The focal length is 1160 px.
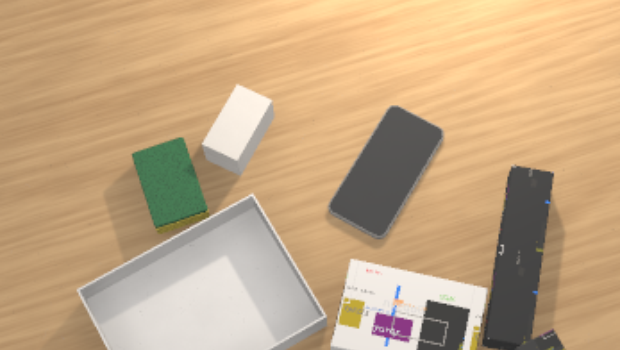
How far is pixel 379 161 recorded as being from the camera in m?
1.266

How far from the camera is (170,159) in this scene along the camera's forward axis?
1253 millimetres

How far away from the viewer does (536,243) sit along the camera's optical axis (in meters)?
1.195

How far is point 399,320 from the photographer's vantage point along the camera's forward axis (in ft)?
3.857

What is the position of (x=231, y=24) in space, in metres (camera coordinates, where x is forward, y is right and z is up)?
(1.341, -0.091, 0.175)

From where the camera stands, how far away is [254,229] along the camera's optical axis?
1.247m

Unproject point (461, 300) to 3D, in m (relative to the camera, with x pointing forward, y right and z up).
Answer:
(1.181, 0.155, -0.129)

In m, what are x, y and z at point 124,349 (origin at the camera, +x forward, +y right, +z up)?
(1.204, -0.190, -0.179)

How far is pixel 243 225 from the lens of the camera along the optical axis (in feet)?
4.096

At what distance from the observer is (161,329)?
3.971 ft

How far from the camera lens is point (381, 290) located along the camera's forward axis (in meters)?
1.188

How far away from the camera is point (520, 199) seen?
1.213m

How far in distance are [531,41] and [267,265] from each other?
0.401 m
